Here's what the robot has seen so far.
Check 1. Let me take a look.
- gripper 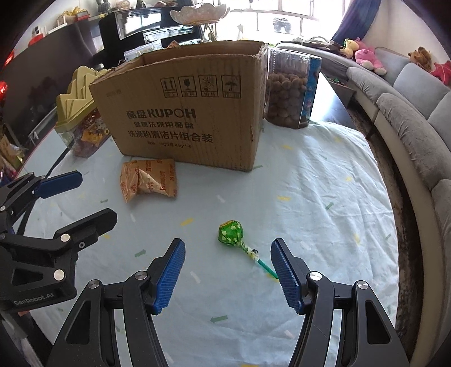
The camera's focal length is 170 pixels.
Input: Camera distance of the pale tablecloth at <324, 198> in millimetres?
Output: 199 mm.
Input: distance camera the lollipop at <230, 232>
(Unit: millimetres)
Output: 159 mm.
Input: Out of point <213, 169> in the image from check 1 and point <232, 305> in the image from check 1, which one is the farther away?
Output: Point <213, 169> in the image from check 1.
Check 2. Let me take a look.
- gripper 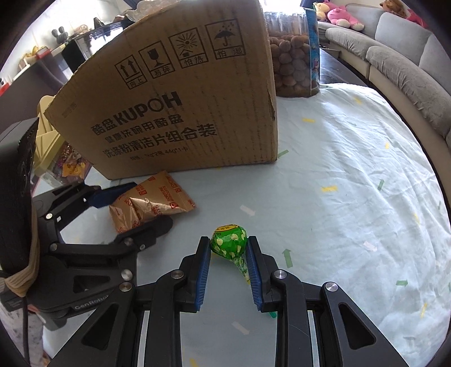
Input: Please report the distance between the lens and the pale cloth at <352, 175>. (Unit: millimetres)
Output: 135 mm.
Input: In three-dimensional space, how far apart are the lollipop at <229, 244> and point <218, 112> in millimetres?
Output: 88 mm.
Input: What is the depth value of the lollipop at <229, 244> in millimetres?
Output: 105 mm.
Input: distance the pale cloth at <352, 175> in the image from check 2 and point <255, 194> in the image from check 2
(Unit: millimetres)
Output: 98 mm.
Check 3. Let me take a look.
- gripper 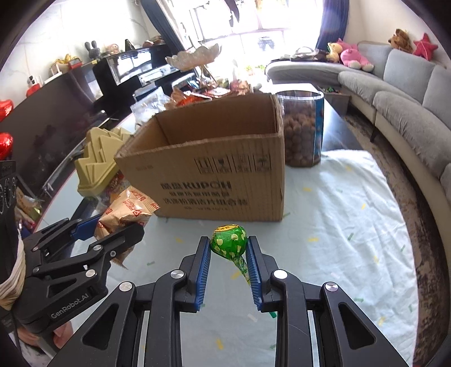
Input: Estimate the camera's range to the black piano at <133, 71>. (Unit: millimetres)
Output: 1436 mm.
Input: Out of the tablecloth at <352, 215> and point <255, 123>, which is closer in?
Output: The tablecloth at <352, 215>.
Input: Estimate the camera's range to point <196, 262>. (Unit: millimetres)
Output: 86 mm.
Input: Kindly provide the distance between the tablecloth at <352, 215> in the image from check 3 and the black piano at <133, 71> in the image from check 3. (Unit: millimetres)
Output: 2331 mm.
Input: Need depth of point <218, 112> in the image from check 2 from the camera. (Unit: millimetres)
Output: 112 mm.
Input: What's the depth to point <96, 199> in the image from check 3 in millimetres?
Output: 307 mm.
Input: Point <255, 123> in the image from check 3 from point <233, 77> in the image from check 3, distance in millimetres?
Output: 510 mm.
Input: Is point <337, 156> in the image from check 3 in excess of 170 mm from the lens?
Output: Yep.
